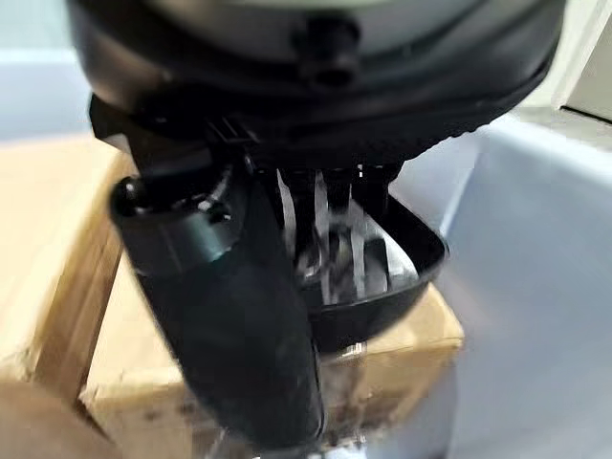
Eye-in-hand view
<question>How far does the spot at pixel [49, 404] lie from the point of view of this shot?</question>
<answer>0.098 m</answer>
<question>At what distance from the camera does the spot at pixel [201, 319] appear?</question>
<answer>0.063 m</answer>
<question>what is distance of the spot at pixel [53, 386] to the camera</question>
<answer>0.097 m</answer>
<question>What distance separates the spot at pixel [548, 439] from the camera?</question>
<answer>0.116 m</answer>
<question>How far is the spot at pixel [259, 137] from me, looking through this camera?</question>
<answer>0.061 m</answer>
